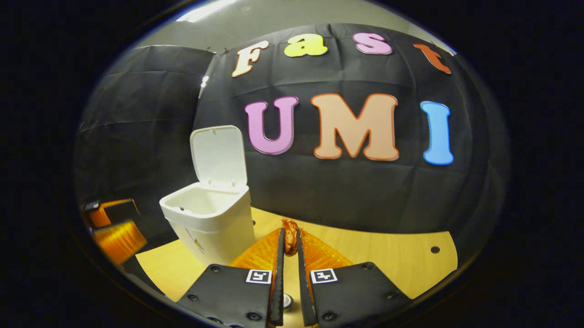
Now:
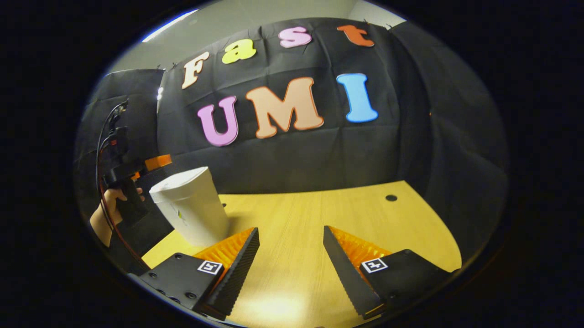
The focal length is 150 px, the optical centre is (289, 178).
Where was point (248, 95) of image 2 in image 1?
[314, 101]
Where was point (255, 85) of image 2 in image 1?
[325, 90]
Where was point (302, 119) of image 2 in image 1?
[376, 146]
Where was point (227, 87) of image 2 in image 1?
[287, 84]
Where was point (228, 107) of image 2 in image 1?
[285, 109]
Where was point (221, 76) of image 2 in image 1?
[281, 70]
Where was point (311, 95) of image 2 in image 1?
[392, 119]
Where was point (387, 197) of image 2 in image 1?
[431, 249]
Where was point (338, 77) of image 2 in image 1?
[423, 104]
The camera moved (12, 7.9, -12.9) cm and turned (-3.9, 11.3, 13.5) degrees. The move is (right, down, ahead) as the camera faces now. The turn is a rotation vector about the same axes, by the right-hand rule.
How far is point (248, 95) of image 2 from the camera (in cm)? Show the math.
Same point in image 1: (314, 101)
Lens distortion: too large to triangulate
Depth by eye ≈ 65.2 cm
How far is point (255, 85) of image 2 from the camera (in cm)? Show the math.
Same point in image 1: (325, 90)
Lens distortion: too large to triangulate
Depth by eye ≈ 62.2 cm
